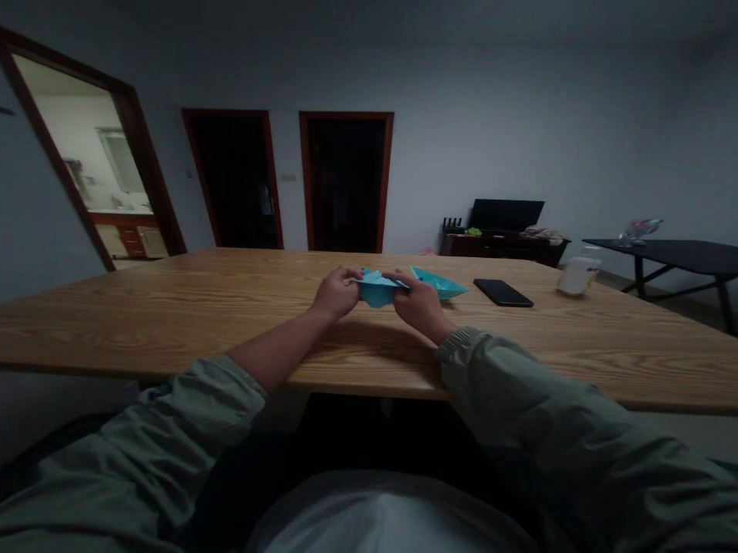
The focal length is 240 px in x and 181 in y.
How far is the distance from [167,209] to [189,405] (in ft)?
8.781

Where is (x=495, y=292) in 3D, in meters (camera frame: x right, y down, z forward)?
(0.306, 0.051, 0.585)

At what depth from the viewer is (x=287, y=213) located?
2530 mm

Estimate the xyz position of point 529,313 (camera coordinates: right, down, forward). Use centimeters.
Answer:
(32.8, 10.0, 49.8)

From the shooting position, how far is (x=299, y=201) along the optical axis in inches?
95.63

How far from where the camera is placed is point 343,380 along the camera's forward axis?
30.9 cm

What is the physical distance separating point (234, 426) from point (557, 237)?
9.832 feet

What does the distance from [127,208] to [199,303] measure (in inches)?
139.97

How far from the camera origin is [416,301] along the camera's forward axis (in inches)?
13.74

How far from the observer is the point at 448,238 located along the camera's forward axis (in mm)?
2506

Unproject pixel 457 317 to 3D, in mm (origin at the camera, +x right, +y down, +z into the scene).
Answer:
(173, 106, 475)

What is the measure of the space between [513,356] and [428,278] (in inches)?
12.03

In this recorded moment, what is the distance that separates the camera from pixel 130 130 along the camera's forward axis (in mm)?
1657

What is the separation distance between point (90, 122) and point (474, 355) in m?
3.443

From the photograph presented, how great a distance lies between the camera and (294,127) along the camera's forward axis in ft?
6.951

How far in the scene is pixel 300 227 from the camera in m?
2.531

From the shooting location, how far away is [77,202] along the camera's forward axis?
1406 mm
